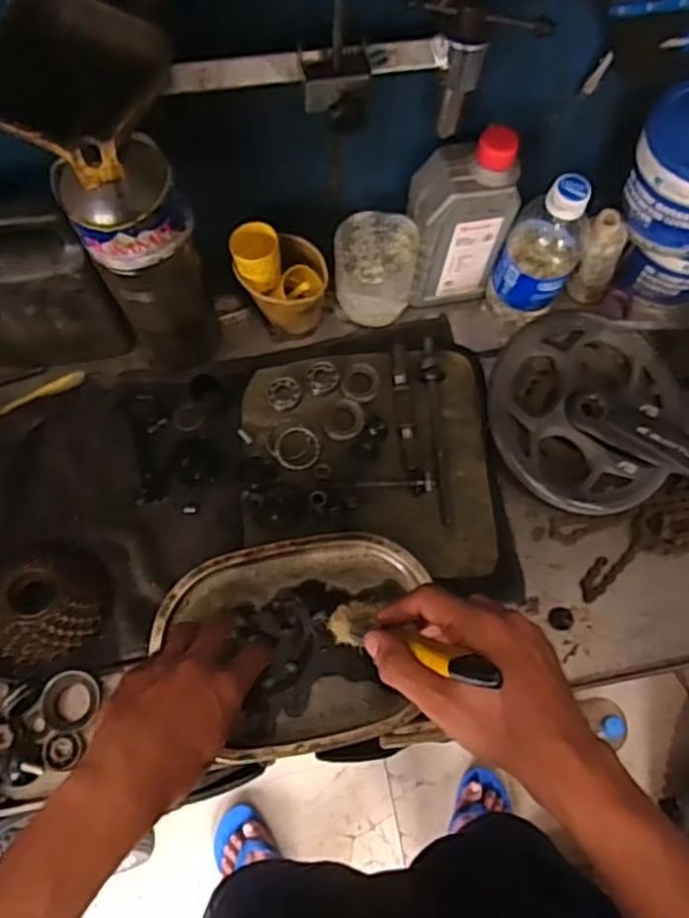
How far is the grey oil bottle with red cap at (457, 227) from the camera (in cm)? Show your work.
Edges: (464, 142), (471, 297)
Physical size ~ 13.4 cm
Size in pixels = sqrt((471 - 464)**2 + (297 - 142)**2) = 155 px
Focal length ~ 710 px
Distance = focal length * physical size / size in pixels = 710 * 13.4 / 155 = 61.4 cm
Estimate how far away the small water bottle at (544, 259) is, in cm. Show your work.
Edges: (581, 175), (506, 320)
Physical size ~ 14.2 cm
Size in pixels = sqrt((581 - 506)**2 + (320 - 175)**2) = 163 px
Distance = focal length * physical size / size in pixels = 710 * 14.2 / 163 = 61.9 cm
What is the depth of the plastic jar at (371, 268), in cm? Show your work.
Edges: (374, 211), (374, 327)
Physical size ~ 10.5 cm
Size in pixels = 327 - 211 = 116 px
Distance = focal length * physical size / size in pixels = 710 * 10.5 / 116 = 64.3 cm
